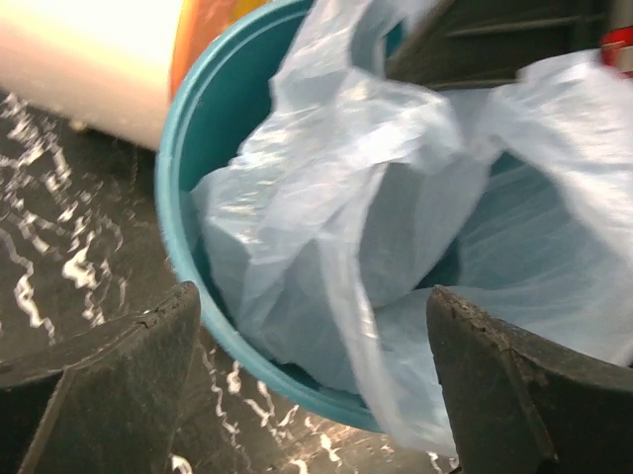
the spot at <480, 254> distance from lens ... 29.9cm
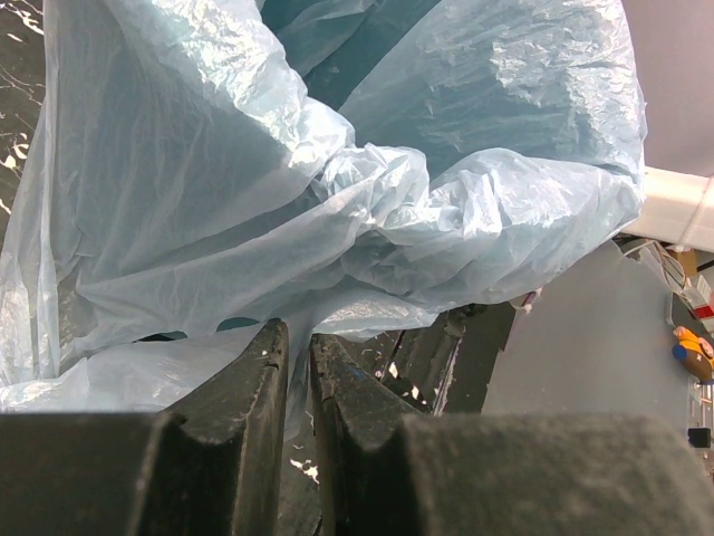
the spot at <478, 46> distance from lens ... 20.6cm
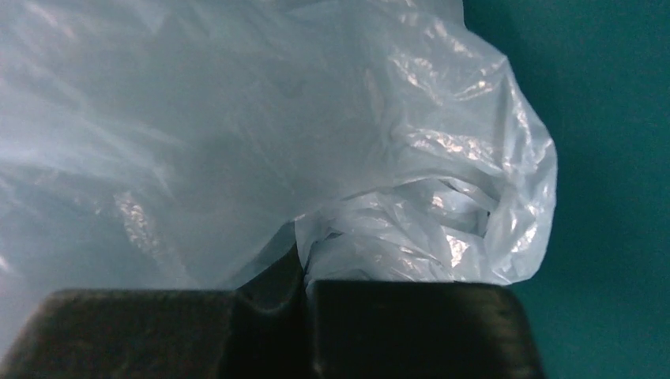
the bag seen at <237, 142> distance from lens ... 19.1cm
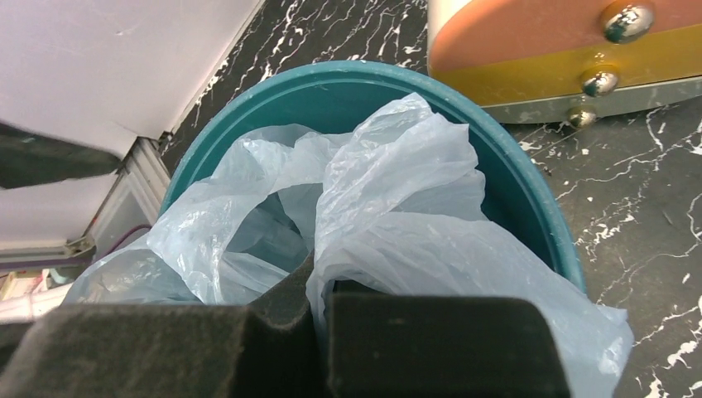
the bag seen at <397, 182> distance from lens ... 11.6cm
